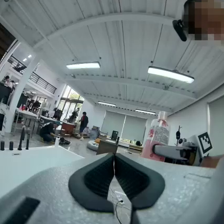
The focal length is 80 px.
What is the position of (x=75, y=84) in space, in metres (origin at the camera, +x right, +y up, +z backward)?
(-2.031, 1.545, -4.103)

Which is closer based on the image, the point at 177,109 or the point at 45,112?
the point at 177,109

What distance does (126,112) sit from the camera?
5.797 metres

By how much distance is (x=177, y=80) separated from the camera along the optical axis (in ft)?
6.310

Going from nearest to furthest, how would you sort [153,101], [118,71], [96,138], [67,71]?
[118,71] < [67,71] < [153,101] < [96,138]

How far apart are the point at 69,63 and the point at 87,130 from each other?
190.83 inches

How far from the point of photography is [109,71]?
2524mm

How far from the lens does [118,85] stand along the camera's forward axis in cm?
327.0

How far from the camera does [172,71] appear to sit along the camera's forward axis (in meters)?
1.427

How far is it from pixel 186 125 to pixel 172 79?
223.5 cm

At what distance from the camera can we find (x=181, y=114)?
322.2 centimetres

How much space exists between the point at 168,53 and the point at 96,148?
4010 mm

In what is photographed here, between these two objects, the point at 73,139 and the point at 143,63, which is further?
the point at 73,139

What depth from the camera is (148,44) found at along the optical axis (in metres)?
1.302

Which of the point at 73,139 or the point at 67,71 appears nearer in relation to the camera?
the point at 67,71

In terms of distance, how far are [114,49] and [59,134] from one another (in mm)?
4376

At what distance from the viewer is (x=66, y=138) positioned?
3675 mm

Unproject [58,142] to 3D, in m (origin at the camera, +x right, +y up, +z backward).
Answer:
(-0.892, -0.502, -1.119)

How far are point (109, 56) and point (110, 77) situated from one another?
2.961ft

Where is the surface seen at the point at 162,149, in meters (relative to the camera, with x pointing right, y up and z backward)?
(0.111, -0.082, -0.146)

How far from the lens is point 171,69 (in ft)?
5.579

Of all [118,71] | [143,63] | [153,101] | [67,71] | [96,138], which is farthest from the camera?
[96,138]

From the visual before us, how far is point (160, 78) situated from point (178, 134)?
1.911m
